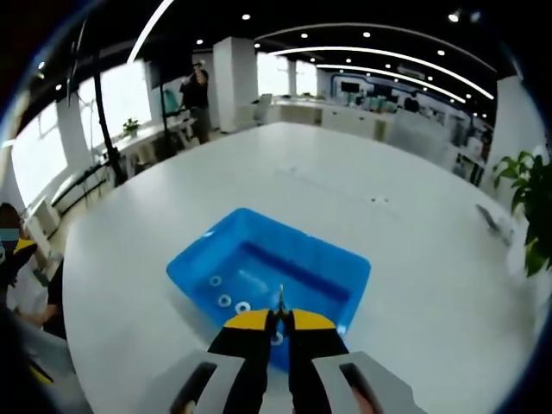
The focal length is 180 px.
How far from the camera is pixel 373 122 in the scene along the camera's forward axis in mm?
1742

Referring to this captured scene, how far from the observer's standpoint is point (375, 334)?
0.15 meters

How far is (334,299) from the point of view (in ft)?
0.60

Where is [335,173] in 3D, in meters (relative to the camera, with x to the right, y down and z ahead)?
(0.139, -0.113, 0.417)

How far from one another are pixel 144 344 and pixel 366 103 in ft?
16.29

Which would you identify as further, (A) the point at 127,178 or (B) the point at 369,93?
(B) the point at 369,93

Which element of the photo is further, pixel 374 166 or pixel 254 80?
pixel 254 80

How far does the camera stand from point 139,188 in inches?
16.35

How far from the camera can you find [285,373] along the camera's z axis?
12.5 centimetres

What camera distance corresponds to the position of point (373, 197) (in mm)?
340

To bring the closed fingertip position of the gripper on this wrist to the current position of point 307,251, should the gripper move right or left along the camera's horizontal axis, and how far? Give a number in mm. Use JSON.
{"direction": "right", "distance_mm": 28}

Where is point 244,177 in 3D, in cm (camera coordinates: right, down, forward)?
(-7.9, -10.0, 41.2)

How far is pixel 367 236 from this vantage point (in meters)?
0.26

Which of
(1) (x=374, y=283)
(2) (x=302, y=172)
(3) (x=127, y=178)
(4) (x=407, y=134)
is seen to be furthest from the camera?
(3) (x=127, y=178)

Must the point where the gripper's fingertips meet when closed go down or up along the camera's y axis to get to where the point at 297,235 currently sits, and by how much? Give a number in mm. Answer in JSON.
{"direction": "up", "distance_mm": 46}

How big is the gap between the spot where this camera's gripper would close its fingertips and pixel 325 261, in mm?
78

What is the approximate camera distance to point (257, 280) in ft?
0.68

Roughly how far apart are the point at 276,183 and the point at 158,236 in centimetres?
25.8

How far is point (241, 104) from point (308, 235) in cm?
366.9

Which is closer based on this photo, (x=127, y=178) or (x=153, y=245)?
(x=153, y=245)

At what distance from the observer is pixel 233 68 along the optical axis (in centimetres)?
240.8

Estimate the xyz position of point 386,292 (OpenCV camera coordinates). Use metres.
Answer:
(0.132, 0.089, 0.182)

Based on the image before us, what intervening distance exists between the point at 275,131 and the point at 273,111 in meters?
1.78

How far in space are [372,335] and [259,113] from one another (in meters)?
2.03

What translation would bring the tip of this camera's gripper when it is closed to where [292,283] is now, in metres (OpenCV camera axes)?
(0.013, 0.011, 0.077)

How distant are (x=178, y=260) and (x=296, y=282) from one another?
5.27 inches

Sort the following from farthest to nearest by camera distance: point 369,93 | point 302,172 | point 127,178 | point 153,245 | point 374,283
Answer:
1. point 369,93
2. point 127,178
3. point 302,172
4. point 153,245
5. point 374,283
